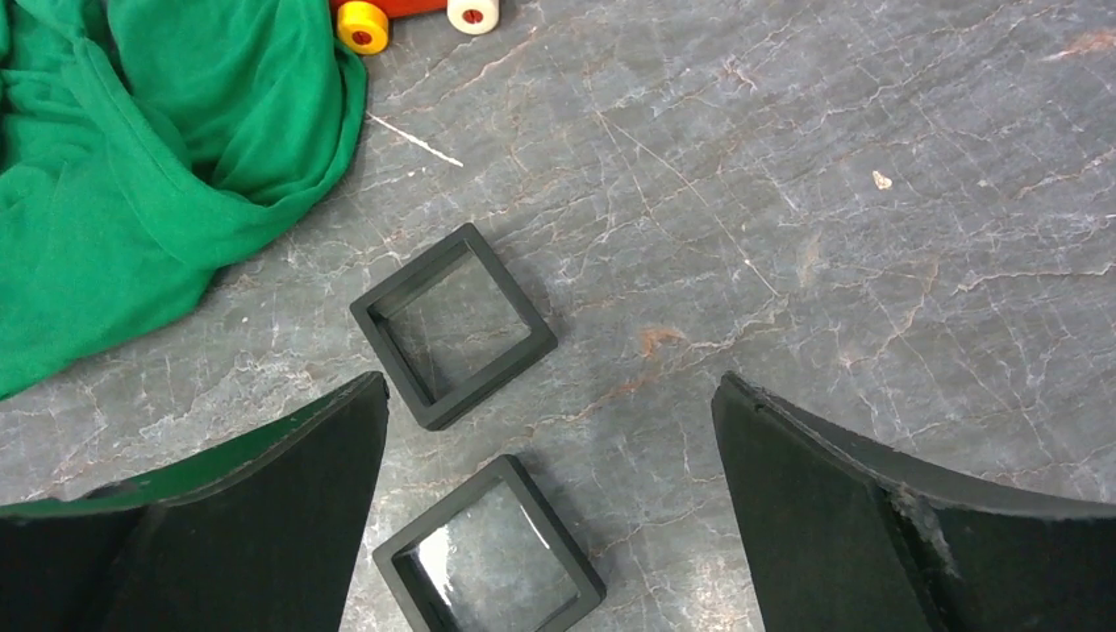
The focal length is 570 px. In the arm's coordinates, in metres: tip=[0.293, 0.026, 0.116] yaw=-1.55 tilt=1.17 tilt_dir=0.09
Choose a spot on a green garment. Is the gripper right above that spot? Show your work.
Green garment: at (179, 121)
Going straight down, the gripper lands at: (593, 421)
Gap right in the image ≈ -0.210 m
Gap up in the image ≈ 0.154 m
Image right, in the arm's axes = (cos(yaw), sin(yaw)) = (cos(-1.55), sin(-1.55)) = (0.021, -1.000)
Image up, in the arm's axes = (-sin(yaw), cos(yaw)) = (1.000, 0.021)
Move = gap right × image right + gap up × image up = -0.210 × (0.021, -1.000) + 0.154 × (1.000, 0.021) = (0.150, 0.213) m
New position = tip + move = (0.293, 0.026) + (0.150, 0.213) = (0.443, 0.239) m
Distance to move = √(0.150² + 0.213²) = 0.261 m
Lined up (within 0.02 m)? 0.261 ≥ 0.02, so no
